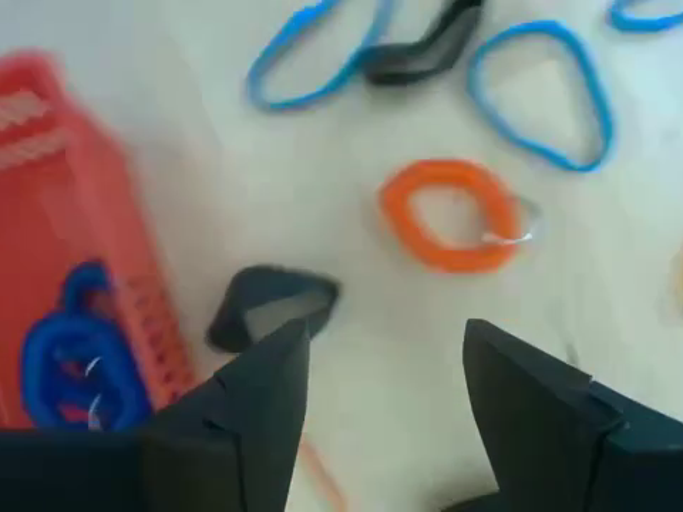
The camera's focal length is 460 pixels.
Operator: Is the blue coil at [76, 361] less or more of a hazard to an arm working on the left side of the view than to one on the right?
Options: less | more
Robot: more
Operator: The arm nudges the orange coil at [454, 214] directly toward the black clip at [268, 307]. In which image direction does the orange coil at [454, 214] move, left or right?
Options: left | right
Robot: left
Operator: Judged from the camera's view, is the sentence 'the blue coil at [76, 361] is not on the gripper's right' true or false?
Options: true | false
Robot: true
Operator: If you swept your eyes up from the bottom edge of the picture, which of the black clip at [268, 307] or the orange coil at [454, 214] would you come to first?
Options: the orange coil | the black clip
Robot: the black clip
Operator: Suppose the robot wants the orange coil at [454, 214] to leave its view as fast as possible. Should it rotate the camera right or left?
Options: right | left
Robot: left
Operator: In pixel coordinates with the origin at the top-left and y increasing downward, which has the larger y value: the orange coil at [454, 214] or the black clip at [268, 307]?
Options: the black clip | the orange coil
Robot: the black clip
